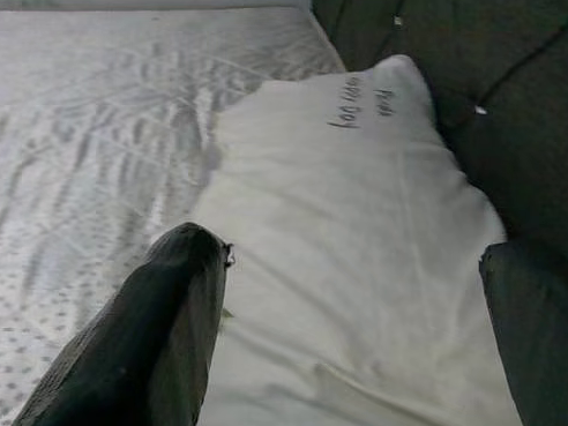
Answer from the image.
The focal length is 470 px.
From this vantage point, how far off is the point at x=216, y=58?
106.1 cm
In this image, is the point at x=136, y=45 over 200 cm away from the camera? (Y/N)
N
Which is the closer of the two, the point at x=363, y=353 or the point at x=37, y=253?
The point at x=363, y=353
